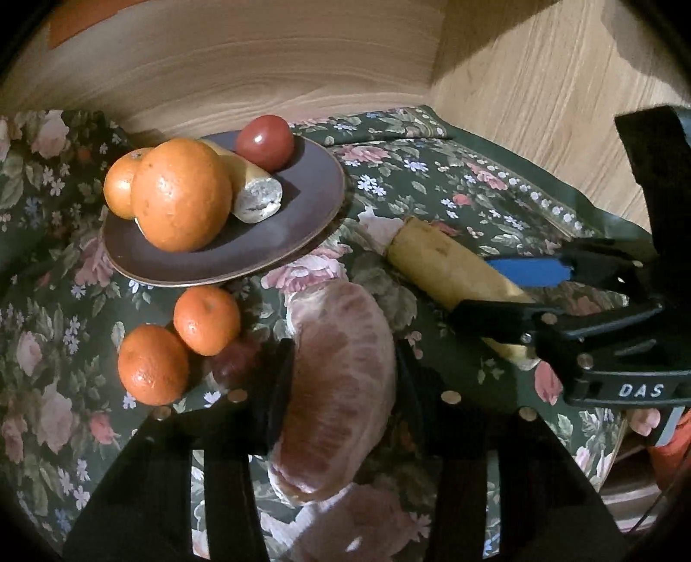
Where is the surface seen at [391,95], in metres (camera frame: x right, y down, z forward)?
(0.070, -0.280, 0.331)

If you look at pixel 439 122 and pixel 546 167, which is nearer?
pixel 546 167

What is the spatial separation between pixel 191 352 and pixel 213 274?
0.135ft

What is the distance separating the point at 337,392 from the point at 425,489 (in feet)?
0.201

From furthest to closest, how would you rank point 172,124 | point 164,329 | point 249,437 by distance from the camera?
1. point 172,124
2. point 164,329
3. point 249,437

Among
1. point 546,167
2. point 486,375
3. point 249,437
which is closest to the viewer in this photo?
point 249,437

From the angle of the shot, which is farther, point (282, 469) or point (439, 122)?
point (439, 122)

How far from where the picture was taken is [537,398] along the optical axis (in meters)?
0.109

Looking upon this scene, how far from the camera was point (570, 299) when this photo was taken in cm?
15.3

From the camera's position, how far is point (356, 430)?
0.274 ft

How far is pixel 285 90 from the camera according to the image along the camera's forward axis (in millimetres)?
259

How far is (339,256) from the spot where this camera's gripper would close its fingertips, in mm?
58

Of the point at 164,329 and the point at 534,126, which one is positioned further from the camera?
the point at 534,126

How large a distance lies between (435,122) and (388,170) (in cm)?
18.3

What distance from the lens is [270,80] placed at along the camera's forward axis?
0.783 feet

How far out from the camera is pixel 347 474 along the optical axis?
77 millimetres

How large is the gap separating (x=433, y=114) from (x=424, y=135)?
0.078 metres

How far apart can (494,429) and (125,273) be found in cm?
18.2

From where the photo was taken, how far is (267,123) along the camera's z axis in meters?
0.177

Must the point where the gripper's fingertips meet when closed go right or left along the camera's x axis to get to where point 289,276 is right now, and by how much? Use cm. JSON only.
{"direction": "left", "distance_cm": 3.2}

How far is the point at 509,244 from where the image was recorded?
0.617ft

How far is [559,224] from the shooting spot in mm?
252

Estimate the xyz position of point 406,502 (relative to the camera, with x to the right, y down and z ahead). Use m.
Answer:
(0.025, 0.093, 0.079)

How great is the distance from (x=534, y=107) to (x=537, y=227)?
0.549 feet

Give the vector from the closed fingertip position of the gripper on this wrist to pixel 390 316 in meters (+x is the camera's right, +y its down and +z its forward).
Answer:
(0.024, -0.015, 0.009)

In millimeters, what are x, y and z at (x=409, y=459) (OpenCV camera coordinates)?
(28, 77, 93)

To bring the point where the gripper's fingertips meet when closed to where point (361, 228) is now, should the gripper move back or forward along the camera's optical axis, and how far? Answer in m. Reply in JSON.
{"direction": "forward", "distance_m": 0.052}
